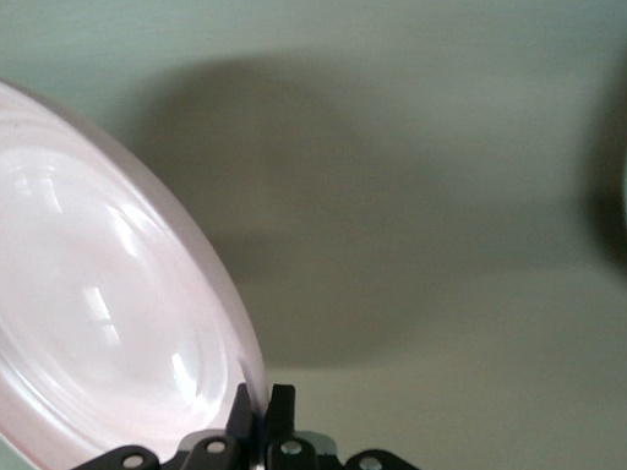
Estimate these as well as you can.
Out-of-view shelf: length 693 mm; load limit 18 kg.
How much distance separates the camera from the surface at (x=512, y=322) (mm)? No need to be exact. Leave out the unit.
Answer:
290
depth from camera for the surface at (x=332, y=302)
(in mm) No need to be exact. Leave out the unit.
Answer:
298
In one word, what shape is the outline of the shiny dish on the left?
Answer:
Round
Tell me which of the pink plate near (x=58, y=282) and the surface at (x=298, y=310) is more distant from the lens.
Answer:
surface at (x=298, y=310)
How far into the scene is the surface at (x=326, y=335), counting from the camera (mm)? No need to be exact. Leave out the unit.
Answer:
309
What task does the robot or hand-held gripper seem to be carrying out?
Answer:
Gripping a dish by its rim
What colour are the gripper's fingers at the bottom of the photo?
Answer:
Black
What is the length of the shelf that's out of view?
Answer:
693 mm
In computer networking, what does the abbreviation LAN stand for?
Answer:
Local area network
